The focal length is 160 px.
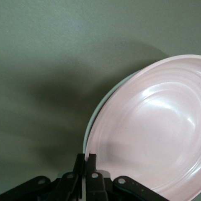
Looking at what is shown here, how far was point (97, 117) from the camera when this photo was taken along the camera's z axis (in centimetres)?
15.0

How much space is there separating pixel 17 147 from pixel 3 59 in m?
0.100

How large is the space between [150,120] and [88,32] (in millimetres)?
114

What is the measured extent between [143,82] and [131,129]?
50 millimetres

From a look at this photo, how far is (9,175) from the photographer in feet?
0.628

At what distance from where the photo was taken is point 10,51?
0.156 metres

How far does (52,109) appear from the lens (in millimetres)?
181

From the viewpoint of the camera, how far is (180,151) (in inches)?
7.62

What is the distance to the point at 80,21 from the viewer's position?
0.162 m

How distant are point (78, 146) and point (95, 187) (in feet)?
0.340

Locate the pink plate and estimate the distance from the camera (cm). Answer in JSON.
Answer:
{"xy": [162, 138], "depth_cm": 18.4}

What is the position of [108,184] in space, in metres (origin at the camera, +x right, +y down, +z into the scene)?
(0.005, 0.060, 0.114)

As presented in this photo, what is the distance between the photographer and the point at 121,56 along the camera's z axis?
0.181 metres

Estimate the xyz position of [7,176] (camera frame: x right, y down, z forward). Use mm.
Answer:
(-113, 92, 191)

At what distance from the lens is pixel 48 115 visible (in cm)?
18.1

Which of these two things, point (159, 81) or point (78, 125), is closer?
point (159, 81)

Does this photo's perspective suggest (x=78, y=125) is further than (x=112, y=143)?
Yes
